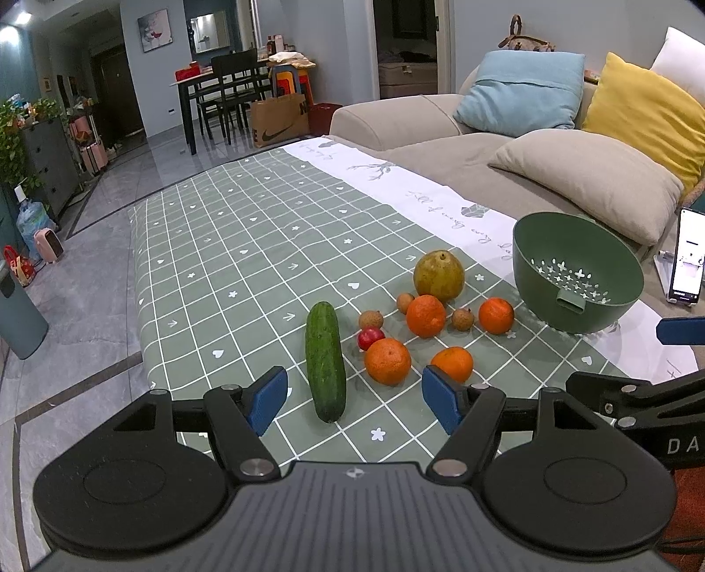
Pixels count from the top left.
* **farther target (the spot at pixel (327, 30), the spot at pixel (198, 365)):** The spot at pixel (327, 30).
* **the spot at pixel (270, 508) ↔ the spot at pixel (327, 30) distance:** 2876 millimetres.
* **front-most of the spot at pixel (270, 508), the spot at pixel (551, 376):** The spot at pixel (270, 508).
